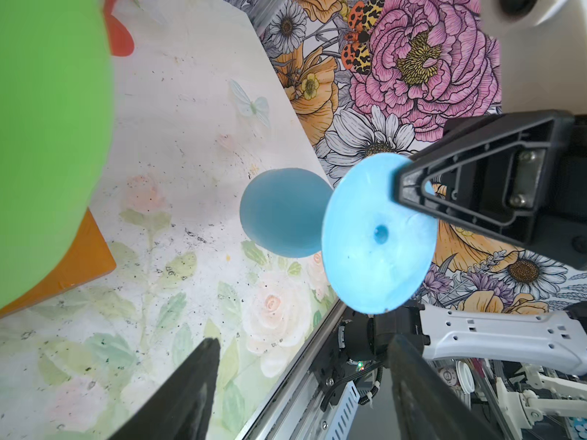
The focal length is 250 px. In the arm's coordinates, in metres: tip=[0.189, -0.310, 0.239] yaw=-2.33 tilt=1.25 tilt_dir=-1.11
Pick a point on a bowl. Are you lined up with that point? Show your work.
Bowl: at (282, 213)
Spot straight below the gripper: (116, 388)
Offset right in the picture ≈ 0.026 m
Offset up in the picture ≈ 0.100 m
Picture right, in the arm's axes = (cos(yaw), sin(yaw)) = (cos(-2.33), sin(-2.33)) = (-0.688, -0.725)
Picture up, in the arm's axes = (-sin(yaw), cos(yaw)) = (0.725, -0.688)
Move = offset right × picture right + offset up × picture up = 0.026 × (-0.688, -0.725) + 0.100 × (0.725, -0.688) = (0.055, -0.088) m
New position = tip + move = (0.189, -0.310) + (0.055, -0.088) = (0.244, -0.398) m
Distance to move = √(0.055² + (-0.088)²) = 0.104 m
Lined up (within 0.02 m)? 0.104 ≥ 0.02, so no
